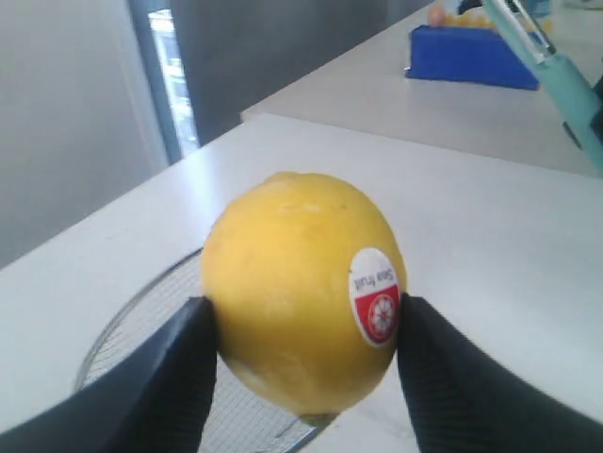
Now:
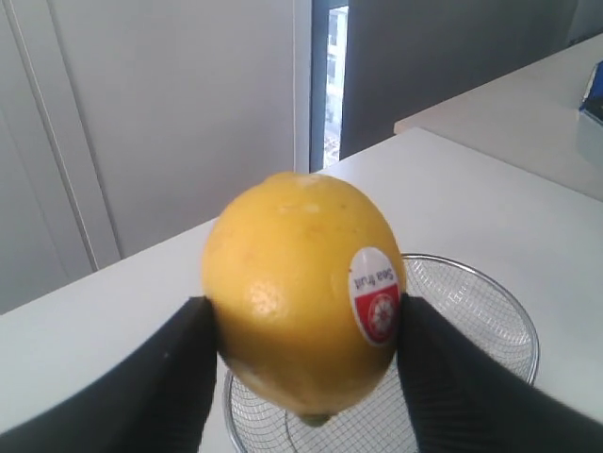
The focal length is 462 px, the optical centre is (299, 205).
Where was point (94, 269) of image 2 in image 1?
out of view
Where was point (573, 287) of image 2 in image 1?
[422, 221]
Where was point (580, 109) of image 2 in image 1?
[406, 75]
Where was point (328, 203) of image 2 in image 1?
moved
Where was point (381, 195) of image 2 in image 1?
[237, 179]
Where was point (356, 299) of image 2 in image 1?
moved
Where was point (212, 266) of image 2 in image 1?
moved
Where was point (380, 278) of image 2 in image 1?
moved
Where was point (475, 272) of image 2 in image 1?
hidden
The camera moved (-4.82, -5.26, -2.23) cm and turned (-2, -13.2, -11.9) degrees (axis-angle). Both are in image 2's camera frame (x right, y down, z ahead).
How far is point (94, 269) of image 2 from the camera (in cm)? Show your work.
Match in image 1: out of view, so can't triangulate
Estimated depth ≈ 95.0 cm
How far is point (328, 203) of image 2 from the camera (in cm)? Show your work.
Match in image 1: it moved, so can't triangulate
Estimated depth ≈ 11.5 cm
